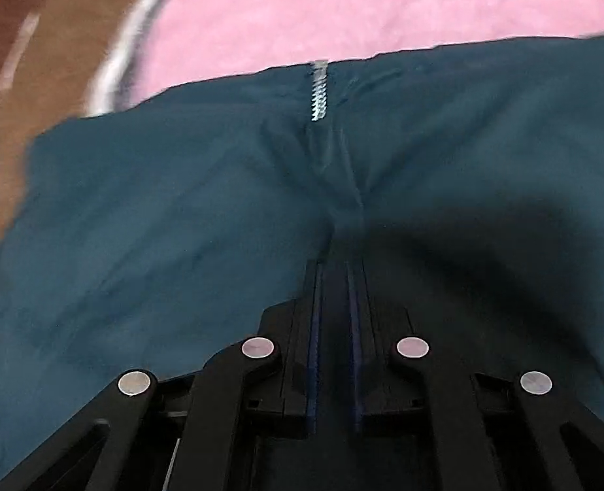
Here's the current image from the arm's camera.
<question>In terms of distance from the camera, by what margin does the surface at (199,134) exceed the surface at (447,174) in inches?</question>
<answer>About 1.9 inches</answer>
<question>In terms of depth, which comes first from the camera: the surface at (100,193) or the surface at (336,180)?</question>
<answer>The surface at (336,180)</answer>
<question>Of the surface at (151,17) and the surface at (245,12), which sits deeper in the scene?</question>
<answer>The surface at (151,17)</answer>
<question>In the actual world, the surface at (100,193) is how far from the surface at (199,134) in inches?</question>
<answer>About 2.4 inches</answer>
